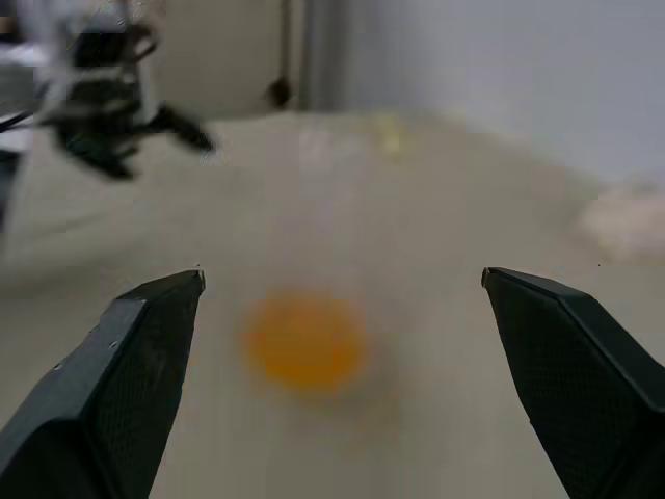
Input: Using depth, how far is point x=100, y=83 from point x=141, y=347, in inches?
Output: They're about 10.6 inches apart.
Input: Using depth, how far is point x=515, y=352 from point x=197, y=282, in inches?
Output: They're about 2.9 inches apart.
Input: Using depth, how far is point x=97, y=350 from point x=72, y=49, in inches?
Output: They're about 10.6 inches apart.
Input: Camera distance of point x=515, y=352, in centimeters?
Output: 8.7 centimeters, roughly.
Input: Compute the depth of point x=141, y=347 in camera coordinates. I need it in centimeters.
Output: Somewhere near 6.7 centimeters.
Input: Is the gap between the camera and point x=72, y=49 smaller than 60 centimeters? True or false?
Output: True.
